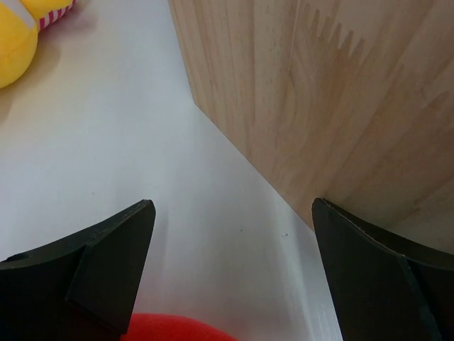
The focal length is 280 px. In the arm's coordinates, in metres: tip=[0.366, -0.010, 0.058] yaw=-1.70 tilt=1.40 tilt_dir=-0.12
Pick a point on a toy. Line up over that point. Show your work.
Toy: at (23, 17)
Going straight down, the gripper lands at: (236, 231)
Gap right in the image ≈ -0.175 m
Gap up in the image ≈ 0.164 m
Image right, in the arm's axes = (cos(yaw), sin(yaw)) = (cos(-1.70), sin(-1.70)) = (-0.129, -0.992)
Image up, in the arm's axes = (-sin(yaw), cos(yaw)) = (0.992, -0.129)
Move = gap right × image right + gap up × image up = -0.175 × (-0.129, -0.992) + 0.164 × (0.992, -0.129) = (0.185, 0.152) m
Goal = tip + move = (0.366, -0.010) + (0.185, 0.152) = (0.551, 0.142) m
Length of the move = √(0.185² + 0.152²) = 0.239 m
Already lined up (within 0.02 m)? 0.239 ≥ 0.02, so no
